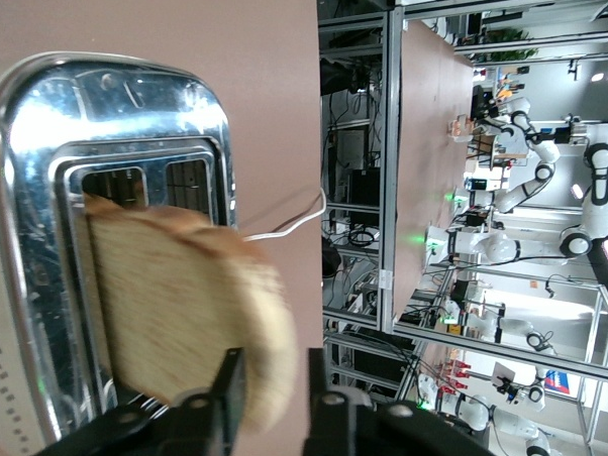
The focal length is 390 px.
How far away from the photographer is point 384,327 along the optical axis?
1598mm

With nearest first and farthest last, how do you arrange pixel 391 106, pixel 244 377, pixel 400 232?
pixel 244 377 < pixel 391 106 < pixel 400 232

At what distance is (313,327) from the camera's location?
2.826 ft

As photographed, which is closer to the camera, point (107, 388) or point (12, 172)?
point (12, 172)

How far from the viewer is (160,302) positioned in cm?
18.7

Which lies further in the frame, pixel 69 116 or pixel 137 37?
pixel 137 37

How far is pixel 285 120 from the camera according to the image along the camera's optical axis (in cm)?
67.0

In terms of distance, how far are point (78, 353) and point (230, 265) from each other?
0.095 meters

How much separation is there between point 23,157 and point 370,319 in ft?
5.505

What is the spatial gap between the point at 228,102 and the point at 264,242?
23.2 cm

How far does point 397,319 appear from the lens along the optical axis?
5.387 feet

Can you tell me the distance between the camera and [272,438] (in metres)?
0.752

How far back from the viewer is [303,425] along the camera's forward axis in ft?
2.870

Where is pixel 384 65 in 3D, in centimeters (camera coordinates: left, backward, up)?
(-25.8, -124.8, 52.3)

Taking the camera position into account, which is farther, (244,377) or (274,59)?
(274,59)

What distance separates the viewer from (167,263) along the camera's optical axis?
0.179 metres

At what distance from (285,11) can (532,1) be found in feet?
2.936

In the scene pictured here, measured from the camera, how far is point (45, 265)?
17.2 cm

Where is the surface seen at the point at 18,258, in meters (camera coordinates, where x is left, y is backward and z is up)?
(0.121, -0.163, -0.013)

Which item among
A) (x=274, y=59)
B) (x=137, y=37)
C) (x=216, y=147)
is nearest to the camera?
(x=216, y=147)

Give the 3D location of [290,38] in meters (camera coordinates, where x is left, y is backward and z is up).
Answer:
(0.023, -0.654, 0.319)

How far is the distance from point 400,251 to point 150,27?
1.269 metres

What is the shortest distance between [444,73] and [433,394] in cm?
178.5
